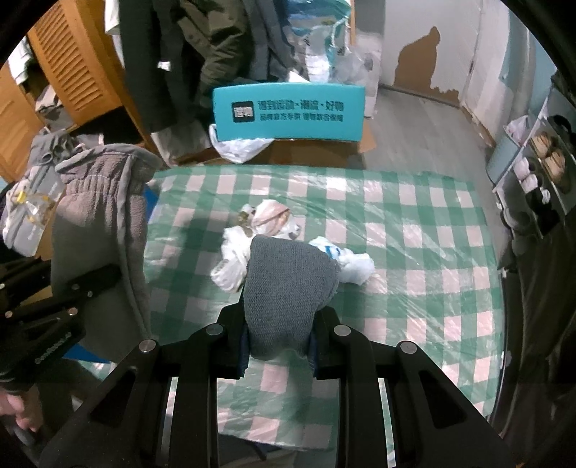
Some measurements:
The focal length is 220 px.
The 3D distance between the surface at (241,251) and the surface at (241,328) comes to 197 mm.
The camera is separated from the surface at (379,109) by 1047 mm.
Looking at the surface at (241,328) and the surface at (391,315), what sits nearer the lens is the surface at (241,328).
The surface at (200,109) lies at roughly 528 mm from the camera.
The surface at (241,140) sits 492 mm from the camera.
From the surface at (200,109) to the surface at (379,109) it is 1022 mm.
